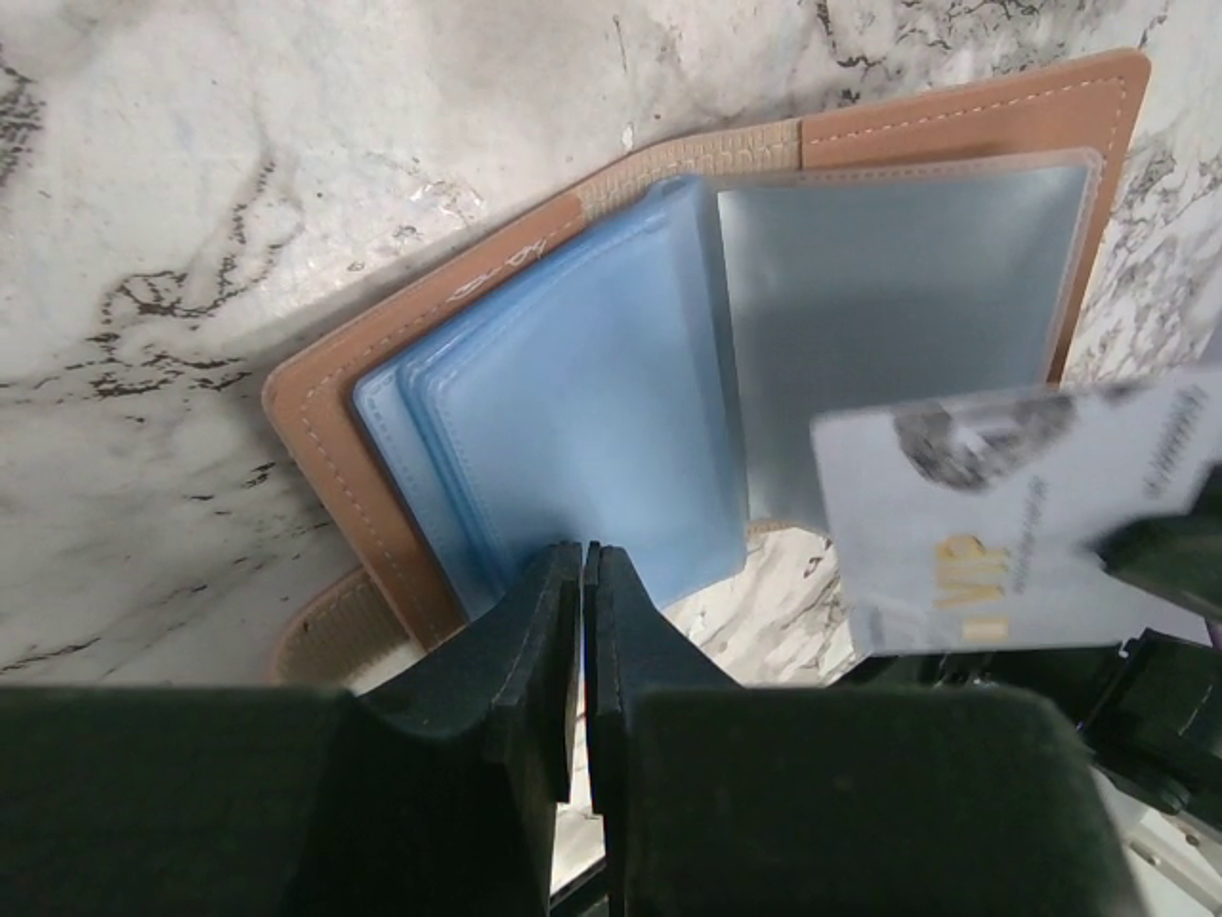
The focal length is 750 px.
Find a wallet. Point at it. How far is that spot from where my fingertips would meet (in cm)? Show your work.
Where the fingertips would meet: pixel (583, 562), depth ≈ 14.9 cm
Wallet: pixel (812, 300), depth ≈ 14.2 cm
Forward = object depth − fingertip depth = 14.2 − 14.9 = -0.7 cm
Right of the fingertips ≈ 4.4 cm
Down from the fingertips ≈ -5.1 cm
Distance = √(forward² + right² + down²) = √((-0.7)² + 4.4² + (-5.1)²) = 6.8 cm
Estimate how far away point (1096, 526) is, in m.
0.123
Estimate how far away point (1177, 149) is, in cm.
32.3
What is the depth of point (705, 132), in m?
0.137
